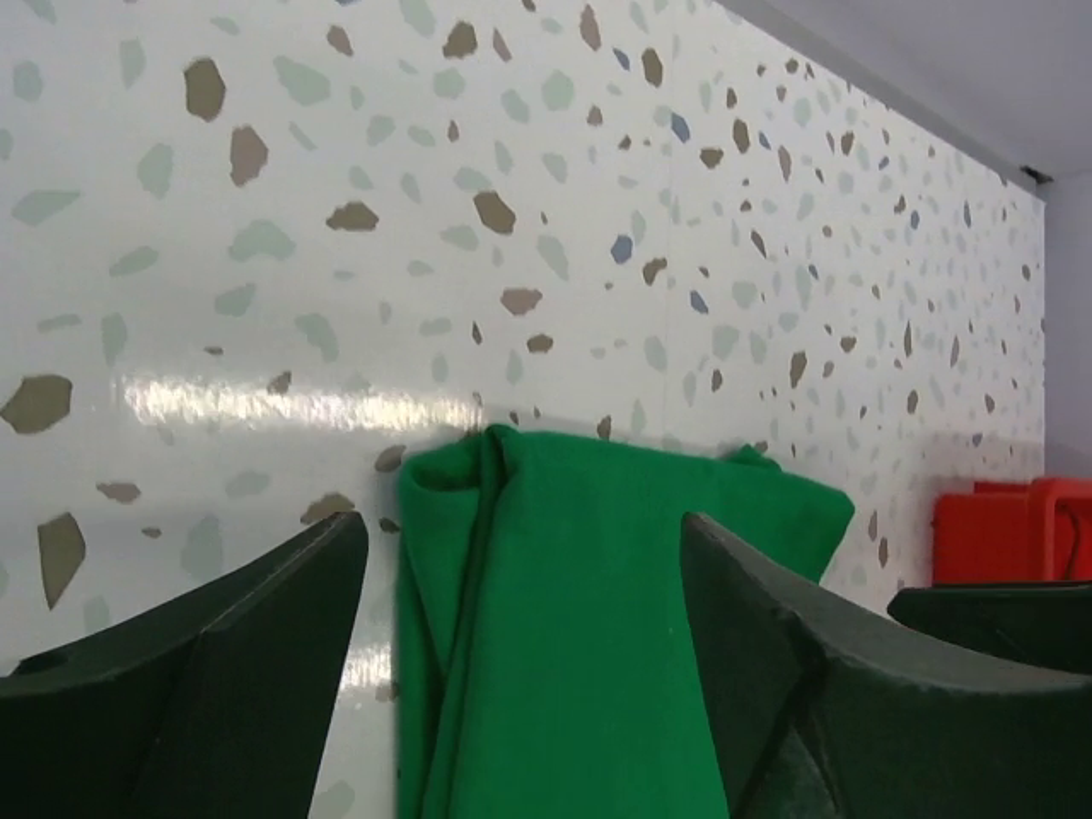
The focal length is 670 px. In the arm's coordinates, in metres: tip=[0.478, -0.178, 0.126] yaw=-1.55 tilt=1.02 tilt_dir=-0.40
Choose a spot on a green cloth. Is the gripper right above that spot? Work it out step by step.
Green cloth: pixel (551, 698)
Spot straight below the gripper: (354, 493)
Gap right in the picture ≈ 0.082 m
Gap up in the picture ≈ -0.089 m
Picture right, in the arm's axes = (cos(yaw), sin(yaw)) = (cos(-1.55), sin(-1.55)) = (0.021, -1.000)
Picture up, in the arm's axes = (-sin(yaw), cos(yaw)) = (1.000, 0.021)
Move = gap right × picture right + gap up × picture up = 0.082 × (0.021, -1.000) + (-0.089) × (1.000, 0.021) = (-0.087, -0.084) m
Goal = tip + move = (0.478, -0.178) + (-0.087, -0.084) = (0.391, -0.262) m
Length of the move = √((-0.087)² + (-0.084)²) = 0.121 m
Lined up (within 0.02 m)? 0.121 ≥ 0.02, so no
